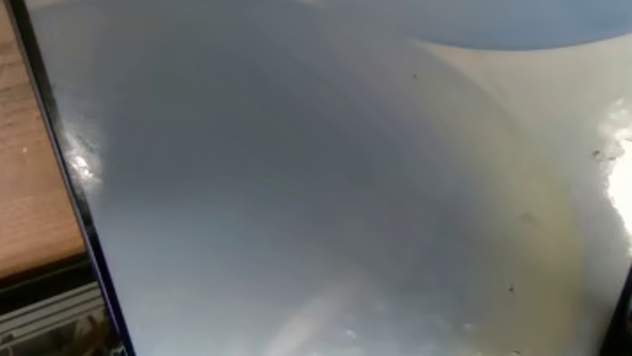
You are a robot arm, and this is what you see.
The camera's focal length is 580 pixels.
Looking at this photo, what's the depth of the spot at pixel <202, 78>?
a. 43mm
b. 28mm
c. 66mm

c. 66mm

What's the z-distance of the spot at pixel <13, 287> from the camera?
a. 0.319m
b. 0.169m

a. 0.319m

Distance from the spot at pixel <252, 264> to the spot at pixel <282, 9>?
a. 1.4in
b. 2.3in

a. 1.4in

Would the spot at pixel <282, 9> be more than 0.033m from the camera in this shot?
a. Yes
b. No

a. Yes

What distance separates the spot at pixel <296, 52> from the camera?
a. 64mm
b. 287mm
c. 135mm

a. 64mm

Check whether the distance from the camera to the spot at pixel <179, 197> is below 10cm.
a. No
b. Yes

b. Yes

